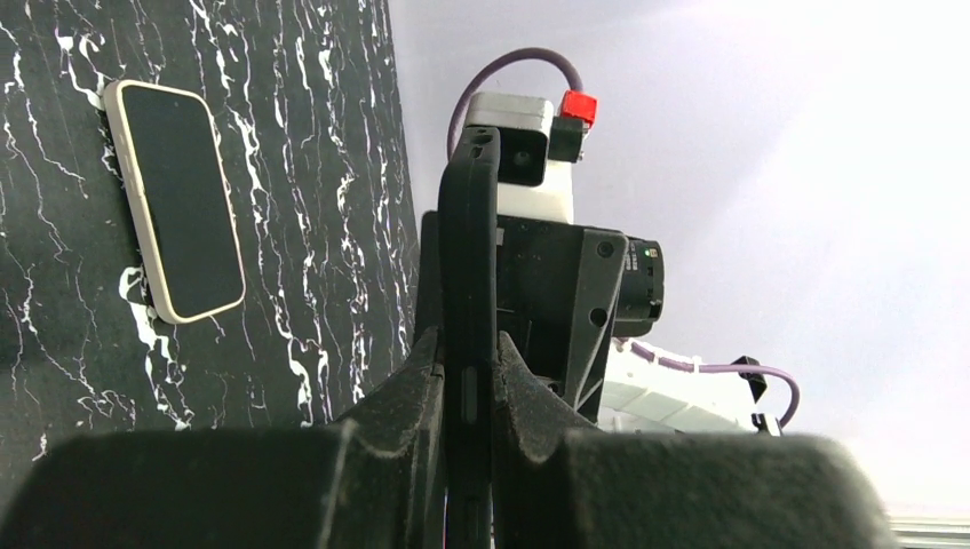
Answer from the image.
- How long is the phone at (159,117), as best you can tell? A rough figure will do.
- 15 centimetres.
